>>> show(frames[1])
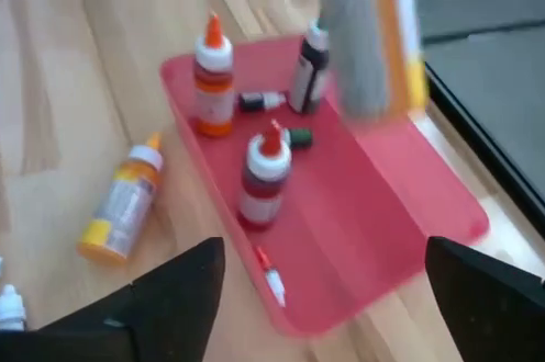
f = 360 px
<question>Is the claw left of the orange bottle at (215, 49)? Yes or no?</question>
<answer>No</answer>
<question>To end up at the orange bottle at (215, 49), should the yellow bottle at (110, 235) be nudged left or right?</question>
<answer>Right</answer>
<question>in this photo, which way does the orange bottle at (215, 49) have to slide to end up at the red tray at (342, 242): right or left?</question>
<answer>Right</answer>
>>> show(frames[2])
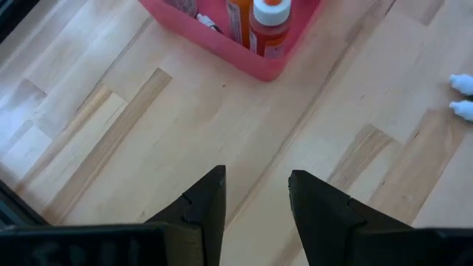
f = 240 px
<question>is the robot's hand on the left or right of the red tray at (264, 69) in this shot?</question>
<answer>Left</answer>
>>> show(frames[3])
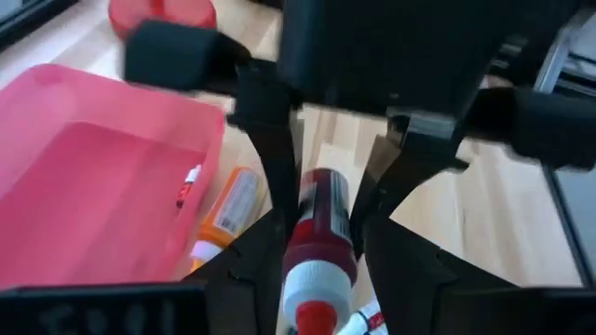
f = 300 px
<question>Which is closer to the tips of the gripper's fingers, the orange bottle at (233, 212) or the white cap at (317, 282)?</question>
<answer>The white cap</answer>
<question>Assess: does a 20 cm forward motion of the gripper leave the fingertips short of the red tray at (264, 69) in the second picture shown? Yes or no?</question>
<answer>No</answer>
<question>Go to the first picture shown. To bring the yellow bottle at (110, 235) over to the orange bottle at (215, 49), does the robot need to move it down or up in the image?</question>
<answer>Up</answer>
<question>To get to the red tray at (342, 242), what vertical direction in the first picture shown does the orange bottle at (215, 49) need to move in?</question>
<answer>Down</answer>
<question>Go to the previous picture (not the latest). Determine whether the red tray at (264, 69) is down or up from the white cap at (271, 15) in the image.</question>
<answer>Down</answer>
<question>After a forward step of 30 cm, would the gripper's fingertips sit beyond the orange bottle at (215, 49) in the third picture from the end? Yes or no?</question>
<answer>Yes</answer>
